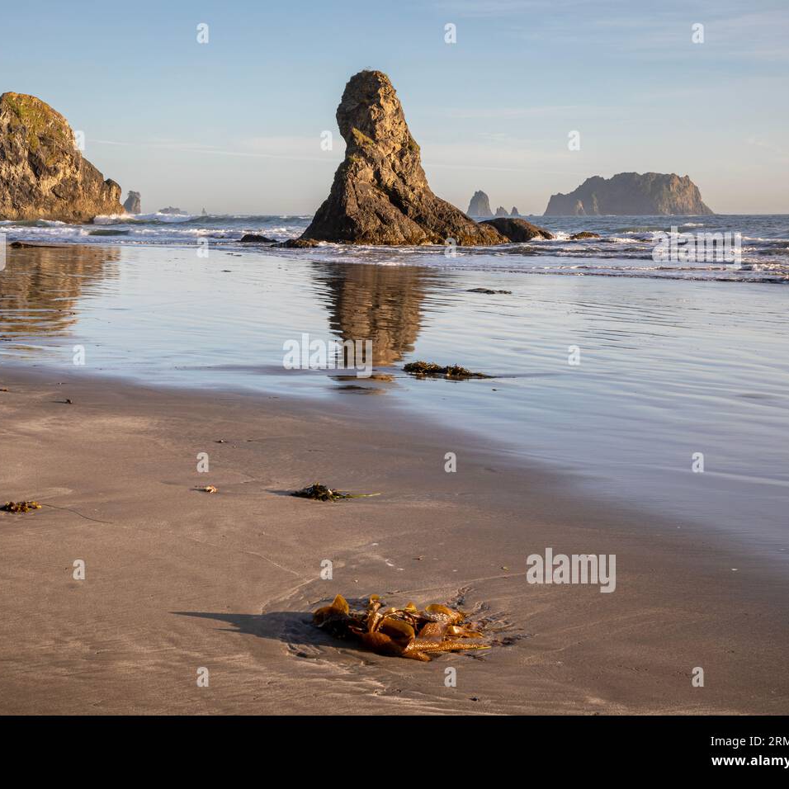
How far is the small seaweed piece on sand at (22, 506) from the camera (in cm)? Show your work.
Opposite edges: (0, 508), (41, 506)
Actual size ~ 22.8 cm
Size in the image = sqrt((41 - 0)**2 + (508 - 506)**2) = 41 px
Focal length ~ 860 px
Depth = focal length * actual size / size in the image = 860 * 22.8 / 41 = 478.2 cm
